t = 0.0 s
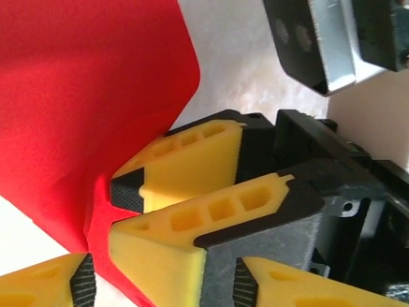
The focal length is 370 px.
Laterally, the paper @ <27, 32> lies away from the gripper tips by forty-four millimetres to the left.
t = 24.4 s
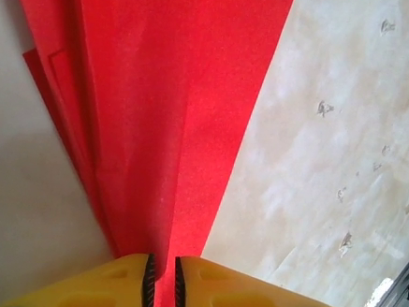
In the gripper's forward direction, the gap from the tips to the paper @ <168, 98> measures eleven millimetres.
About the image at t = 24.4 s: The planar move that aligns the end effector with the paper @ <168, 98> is one millimetre to the right and forty-three millimetres up.
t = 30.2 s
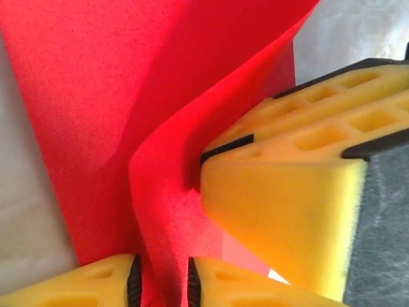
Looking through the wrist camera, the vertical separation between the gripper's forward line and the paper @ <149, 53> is fifty-two millimetres up.
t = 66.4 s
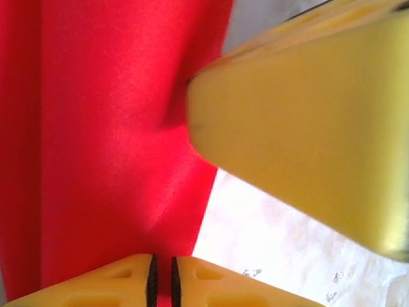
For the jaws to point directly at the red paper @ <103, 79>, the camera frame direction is up.
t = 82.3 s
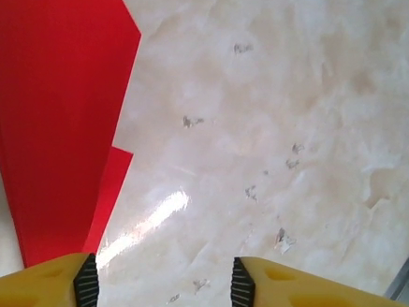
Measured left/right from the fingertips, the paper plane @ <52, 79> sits forty-five millimetres to the left.
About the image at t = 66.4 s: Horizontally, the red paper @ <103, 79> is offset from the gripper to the left.
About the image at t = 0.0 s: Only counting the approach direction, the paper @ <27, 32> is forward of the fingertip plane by fifty millimetres.
